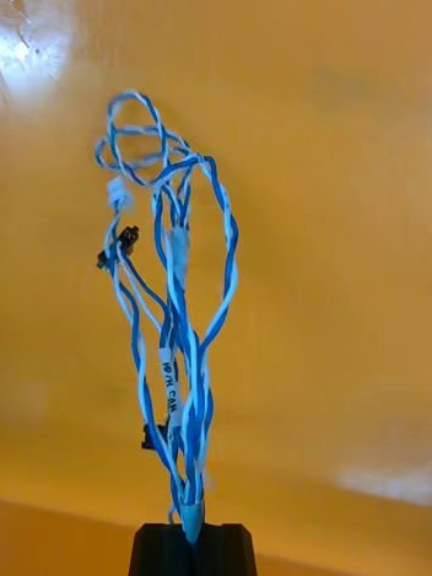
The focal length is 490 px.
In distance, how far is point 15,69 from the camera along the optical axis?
0.562 feet

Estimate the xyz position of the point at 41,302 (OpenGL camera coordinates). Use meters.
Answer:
(-0.071, -0.006, -0.195)

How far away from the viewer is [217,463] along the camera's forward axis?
0.21 m

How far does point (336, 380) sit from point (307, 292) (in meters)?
0.04

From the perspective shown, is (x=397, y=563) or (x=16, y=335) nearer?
(x=16, y=335)

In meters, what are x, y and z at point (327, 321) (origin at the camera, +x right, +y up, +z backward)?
(0.043, -0.013, -0.192)

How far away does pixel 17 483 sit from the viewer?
0.720 ft

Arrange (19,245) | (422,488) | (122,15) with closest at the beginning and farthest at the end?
(122,15) → (19,245) → (422,488)

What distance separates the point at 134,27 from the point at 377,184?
101 millimetres

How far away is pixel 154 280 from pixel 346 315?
0.251ft

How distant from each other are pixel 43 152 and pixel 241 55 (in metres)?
0.08

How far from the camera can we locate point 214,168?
17.7cm

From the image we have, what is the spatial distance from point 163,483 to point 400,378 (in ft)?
0.37

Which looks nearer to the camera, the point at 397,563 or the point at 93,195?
the point at 93,195

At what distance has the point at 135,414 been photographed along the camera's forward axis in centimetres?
20.7

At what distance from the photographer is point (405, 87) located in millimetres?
169

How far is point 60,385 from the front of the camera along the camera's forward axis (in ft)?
0.67

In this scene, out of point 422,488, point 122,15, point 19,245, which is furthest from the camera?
point 422,488

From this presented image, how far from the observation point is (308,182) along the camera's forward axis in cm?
17.8

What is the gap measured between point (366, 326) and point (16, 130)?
0.15 m

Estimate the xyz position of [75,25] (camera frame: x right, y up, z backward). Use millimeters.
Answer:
(-49, 91, -167)

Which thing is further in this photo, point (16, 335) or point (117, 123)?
point (16, 335)

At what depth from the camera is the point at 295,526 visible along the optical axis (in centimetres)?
22.0
